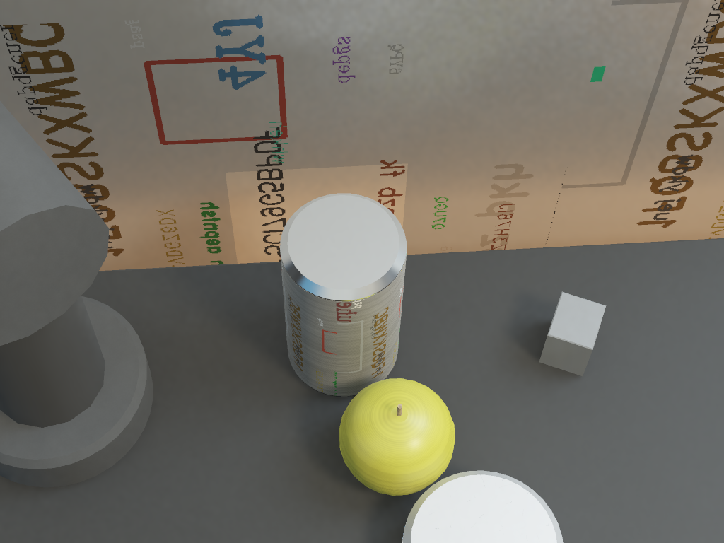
In camera coordinates, the block near 572,334 has a depth of 71.3cm.
In camera coordinates, the point at 358,428 has a depth of 66.2cm.
In camera coordinates, the can near 343,292 has a depth of 62.6cm.
In camera coordinates, the point at 73,270 has a depth of 55.5cm.
In camera coordinates, the point at 279,218 has a depth of 81.3cm.
In camera coordinates, the point at 551,512 has a depth of 66.1cm.
Depth-wise, of the point at 563,360 and the point at 149,260, the nearer is the point at 563,360.
